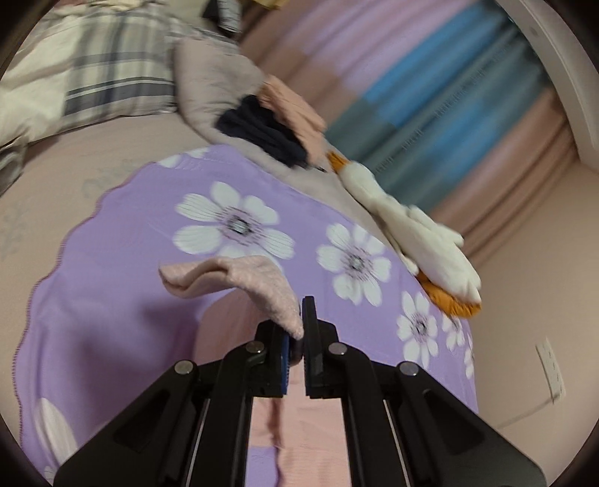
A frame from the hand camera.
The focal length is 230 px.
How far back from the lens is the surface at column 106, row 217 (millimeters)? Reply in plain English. The depth of the surface at column 106, row 217 is 239 millimeters.
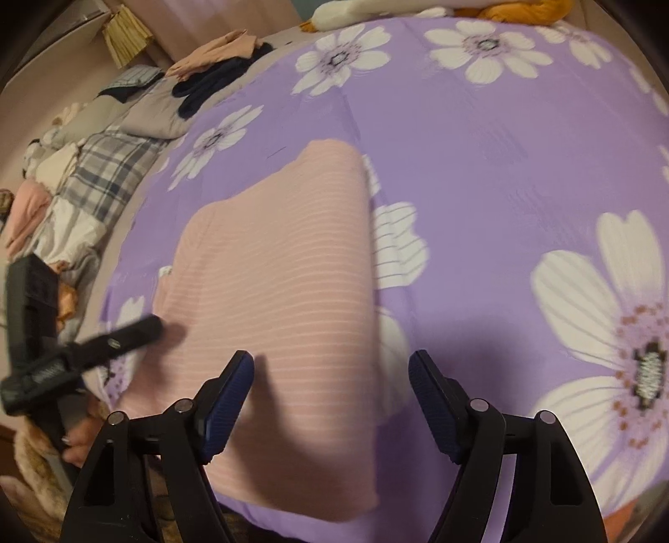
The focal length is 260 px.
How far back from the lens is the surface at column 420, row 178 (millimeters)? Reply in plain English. The depth of the surface at column 420, row 178 is 187 millimeters.
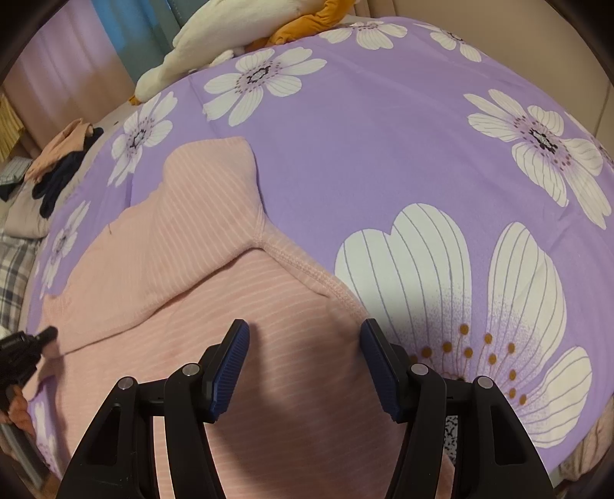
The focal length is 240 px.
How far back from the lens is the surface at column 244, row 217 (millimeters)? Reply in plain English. The depth of the surface at column 244, row 217 is 162 millimeters.
